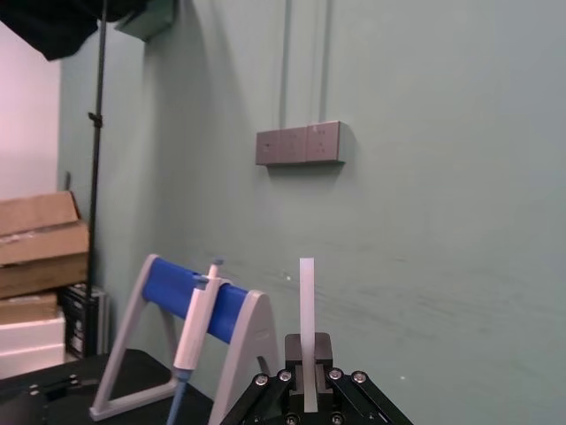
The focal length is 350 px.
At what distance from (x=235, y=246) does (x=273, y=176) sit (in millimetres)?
247

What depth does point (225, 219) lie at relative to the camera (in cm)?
105.7

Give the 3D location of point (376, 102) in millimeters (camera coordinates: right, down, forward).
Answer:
(189, -243, 730)

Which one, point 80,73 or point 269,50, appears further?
point 80,73

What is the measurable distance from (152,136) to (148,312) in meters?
0.71

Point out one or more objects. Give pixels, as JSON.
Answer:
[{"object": "rod", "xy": [307, 302]}]

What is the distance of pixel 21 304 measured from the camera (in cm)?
146.9

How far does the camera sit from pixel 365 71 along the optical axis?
2.449ft

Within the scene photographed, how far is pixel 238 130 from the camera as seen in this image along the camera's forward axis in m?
1.02

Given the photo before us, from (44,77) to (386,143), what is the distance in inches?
93.46

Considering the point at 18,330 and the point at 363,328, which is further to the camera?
the point at 18,330

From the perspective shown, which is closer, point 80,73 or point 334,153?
point 334,153

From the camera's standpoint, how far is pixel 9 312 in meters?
1.45

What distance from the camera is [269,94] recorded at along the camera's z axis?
0.94 metres

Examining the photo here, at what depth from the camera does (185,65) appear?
122.0 centimetres

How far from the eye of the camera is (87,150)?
192.2cm

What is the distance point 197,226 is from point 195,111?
0.39 metres

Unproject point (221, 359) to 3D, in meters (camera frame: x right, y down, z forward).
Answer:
(-0.197, 0.429, 1.052)
